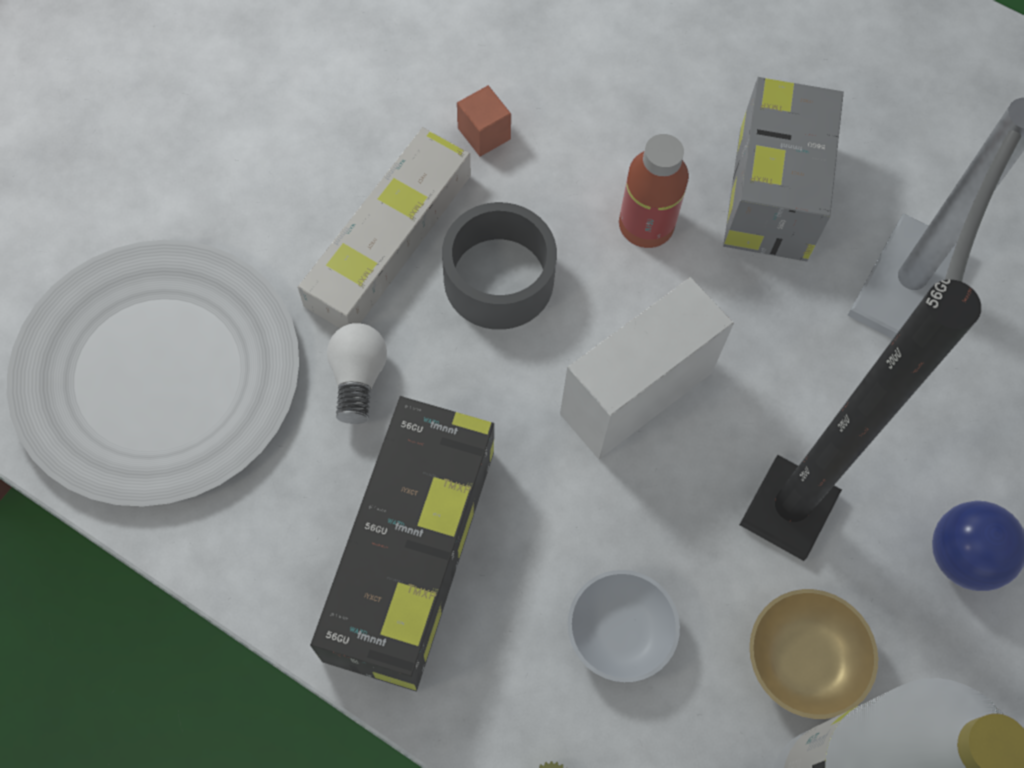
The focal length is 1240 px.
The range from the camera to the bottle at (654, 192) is 967 millimeters.
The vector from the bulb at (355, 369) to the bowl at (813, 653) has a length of 405 millimeters.
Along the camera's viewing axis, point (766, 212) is 983 millimeters out.
